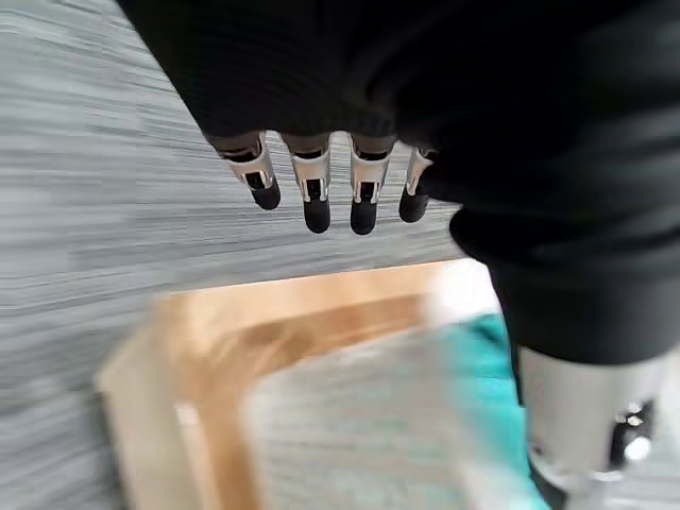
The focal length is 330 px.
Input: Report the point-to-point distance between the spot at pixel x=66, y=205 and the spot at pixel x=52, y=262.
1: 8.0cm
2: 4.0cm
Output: 1
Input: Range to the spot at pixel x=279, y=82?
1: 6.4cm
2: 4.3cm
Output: 1
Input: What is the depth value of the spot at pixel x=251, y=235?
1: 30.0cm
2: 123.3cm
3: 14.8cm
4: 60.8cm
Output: 4
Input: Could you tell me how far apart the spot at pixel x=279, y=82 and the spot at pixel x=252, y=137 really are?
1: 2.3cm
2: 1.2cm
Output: 1
